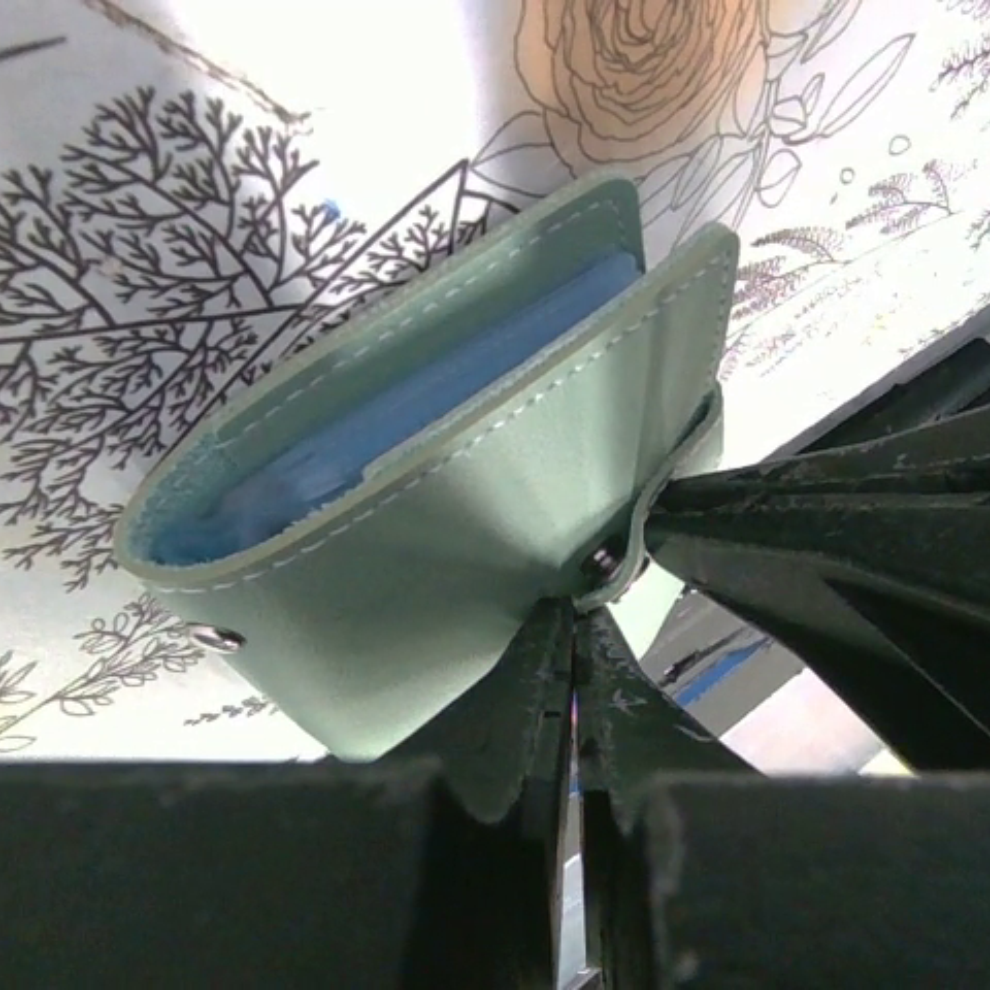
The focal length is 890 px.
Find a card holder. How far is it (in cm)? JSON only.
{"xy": [392, 500], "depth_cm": 9.9}
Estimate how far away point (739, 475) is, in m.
0.13
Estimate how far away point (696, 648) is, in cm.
25.1
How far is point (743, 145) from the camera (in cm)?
12.5
